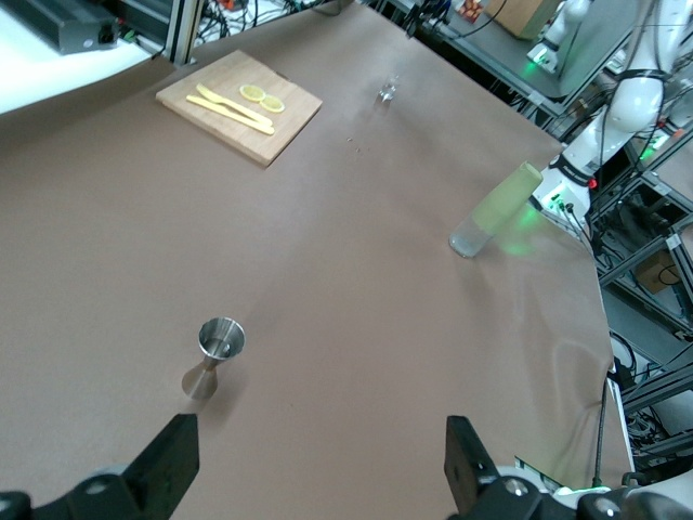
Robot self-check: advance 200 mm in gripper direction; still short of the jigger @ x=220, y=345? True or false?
True.
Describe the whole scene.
A large brown work table holds a few bar and kitchen items spread well apart, including a wooden board with yellow pieces on it, a tall glass and a metal measuring cup. Black gripper parts show along the bottom edge. White robot arms, metal framing and cables are visible around the table's far side.
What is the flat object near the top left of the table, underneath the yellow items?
A wooden cutting board
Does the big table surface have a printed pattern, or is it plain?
It is a plain brownish surface with no printed pattern.
